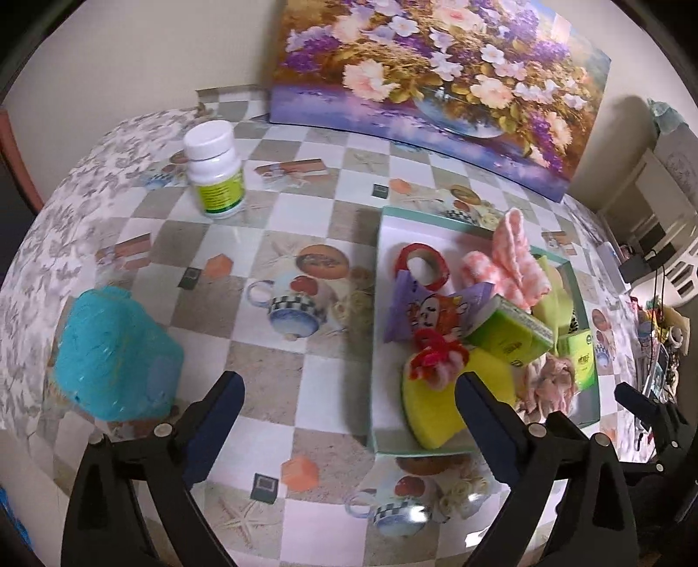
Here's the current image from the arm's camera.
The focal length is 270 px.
The camera depth at pixel <186, 389> is 18 cm.
The estimated depth of pixel <139, 374> from the camera is 12 cm.
When pixel <488, 426> and pixel <458, 461> are compared by distance to the camera, the closer is pixel <488, 426>.
Seen from the camera, pixel <368, 524> lies at a depth of 16 cm.
